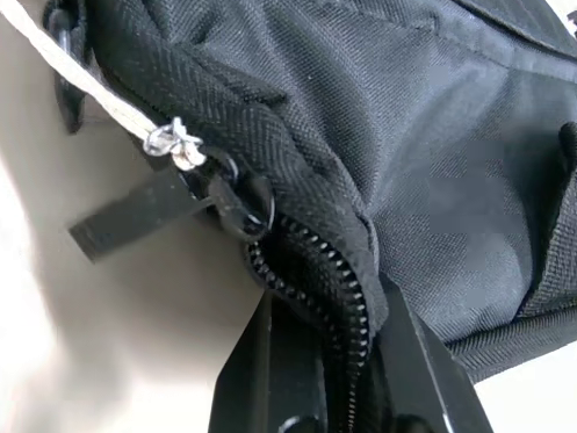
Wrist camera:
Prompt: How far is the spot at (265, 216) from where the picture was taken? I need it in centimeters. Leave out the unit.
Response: 6.4

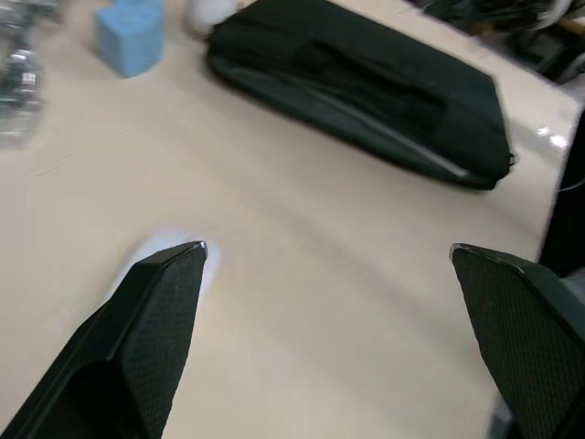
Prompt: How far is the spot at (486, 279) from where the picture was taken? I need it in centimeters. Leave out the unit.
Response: 8.4

